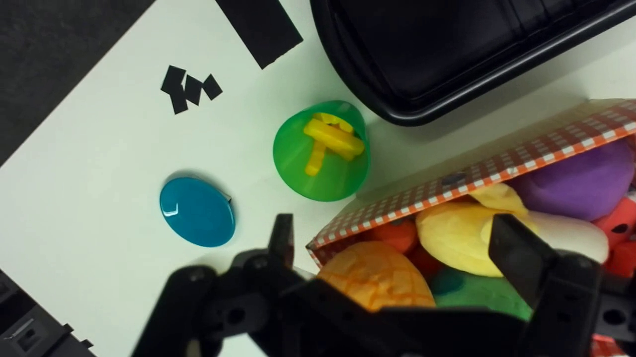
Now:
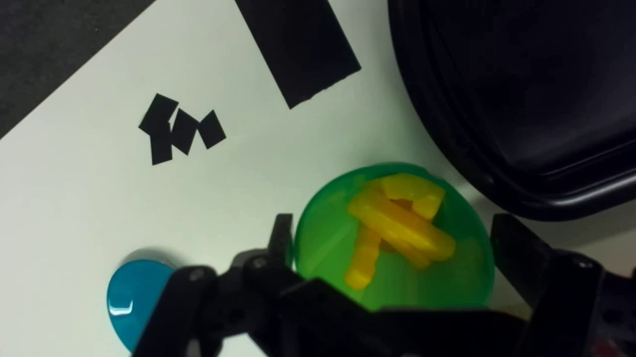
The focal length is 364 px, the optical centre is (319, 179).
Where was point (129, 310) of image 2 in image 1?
[176, 212]
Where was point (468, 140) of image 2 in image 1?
[364, 86]
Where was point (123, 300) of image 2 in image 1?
[171, 206]
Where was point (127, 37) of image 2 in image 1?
[141, 28]
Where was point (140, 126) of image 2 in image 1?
[161, 88]
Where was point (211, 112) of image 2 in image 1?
[210, 75]
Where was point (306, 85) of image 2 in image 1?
[270, 53]
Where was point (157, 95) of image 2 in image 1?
[170, 66]
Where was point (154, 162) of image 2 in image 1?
[175, 112]
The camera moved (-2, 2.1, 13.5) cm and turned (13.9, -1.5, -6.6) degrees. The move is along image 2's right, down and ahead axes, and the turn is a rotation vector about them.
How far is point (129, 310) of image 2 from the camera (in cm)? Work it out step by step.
In image 1: (176, 212)
Lens distortion: small
Corrected for the turn = (176, 212) rotated by (-13.9, 1.5, 6.6) degrees = (172, 287)
Shift in x = 172 - 129 = 43 px
Pixels from centre = 172 - 319 = -147 px
Depth = (focal length · move right - pixels from centre · move ahead) / shift = (364 · (-2) - (-147) · 13.5) / 43 = (-728 - (-1984.5)) / 43 = 1256.5 / 43 = 29.2 cm
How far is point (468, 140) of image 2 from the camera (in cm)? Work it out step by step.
In image 1: (364, 86)
Lens distortion: small
Corrected for the turn = (364, 86) rotated by (-13.9, 1.5, 6.6) degrees = (377, 182)
Shift in x = 377 - 468 = -91 px
Pixels from centre = 377 - 319 = 58 px
Depth = (focal length · move right - pixels from centre · move ahead) / shift = (364 · (-2) - 58 · 13.5) / (-91) = (-728 - 783) / (-91) = -1511 / (-91) = 16.6 cm
